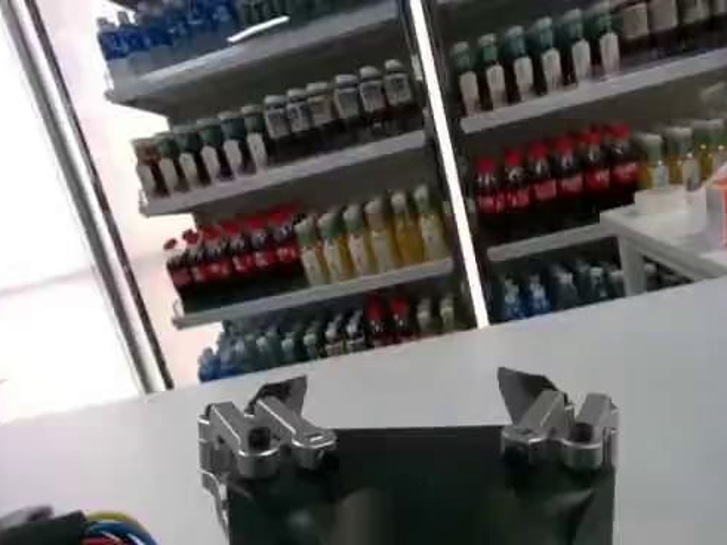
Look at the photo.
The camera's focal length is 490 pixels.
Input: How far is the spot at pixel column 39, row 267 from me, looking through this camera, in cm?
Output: 236 cm
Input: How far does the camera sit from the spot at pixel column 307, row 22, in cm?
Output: 139 cm
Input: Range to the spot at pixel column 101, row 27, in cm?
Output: 147 cm
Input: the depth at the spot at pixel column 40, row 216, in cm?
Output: 230 cm
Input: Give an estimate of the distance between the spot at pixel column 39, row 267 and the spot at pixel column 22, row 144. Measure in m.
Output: 0.55 m
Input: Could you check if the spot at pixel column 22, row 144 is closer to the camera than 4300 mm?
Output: yes
